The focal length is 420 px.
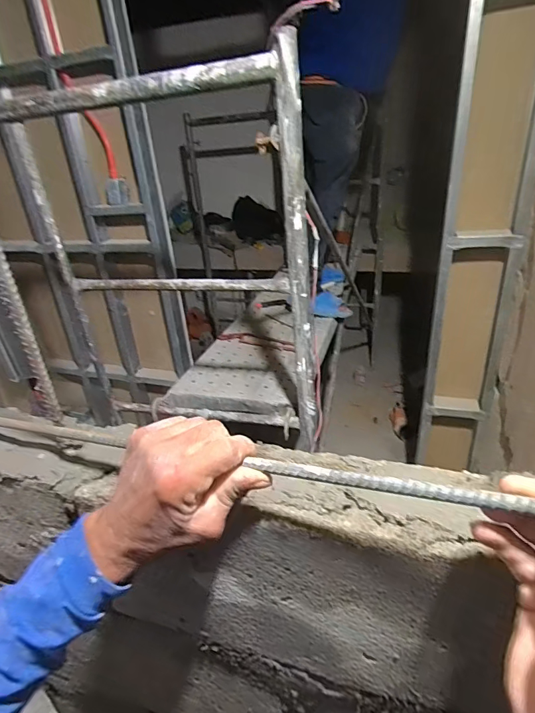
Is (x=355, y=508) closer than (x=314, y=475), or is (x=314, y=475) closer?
(x=314, y=475)

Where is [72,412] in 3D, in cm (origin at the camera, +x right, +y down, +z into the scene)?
(-104.7, 30.0, 222.9)

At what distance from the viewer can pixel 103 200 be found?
5.627ft

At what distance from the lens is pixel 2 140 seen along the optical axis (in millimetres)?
1644

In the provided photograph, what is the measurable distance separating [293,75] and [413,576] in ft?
2.526

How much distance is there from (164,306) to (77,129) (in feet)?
2.439

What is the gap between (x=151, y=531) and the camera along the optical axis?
0.278m

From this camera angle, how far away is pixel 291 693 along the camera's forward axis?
0.428 m

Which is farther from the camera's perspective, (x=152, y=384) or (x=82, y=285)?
(x=152, y=384)

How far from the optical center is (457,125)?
113.7cm

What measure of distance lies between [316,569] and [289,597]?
0.047 m

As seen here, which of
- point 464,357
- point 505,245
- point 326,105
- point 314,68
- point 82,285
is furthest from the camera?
point 314,68

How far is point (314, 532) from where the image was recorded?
31.3cm

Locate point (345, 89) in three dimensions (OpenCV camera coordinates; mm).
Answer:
(293, -1000, 1560)

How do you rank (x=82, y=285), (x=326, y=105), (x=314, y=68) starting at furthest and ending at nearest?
(x=314, y=68), (x=326, y=105), (x=82, y=285)

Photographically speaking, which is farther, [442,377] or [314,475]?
[442,377]

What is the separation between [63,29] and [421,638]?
1.999 meters

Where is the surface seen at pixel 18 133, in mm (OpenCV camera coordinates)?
(-553, -496, 923)

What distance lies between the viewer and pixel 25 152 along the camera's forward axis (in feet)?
3.201

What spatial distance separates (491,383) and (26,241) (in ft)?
6.521

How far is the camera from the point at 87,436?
0.372 metres

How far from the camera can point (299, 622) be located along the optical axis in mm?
365
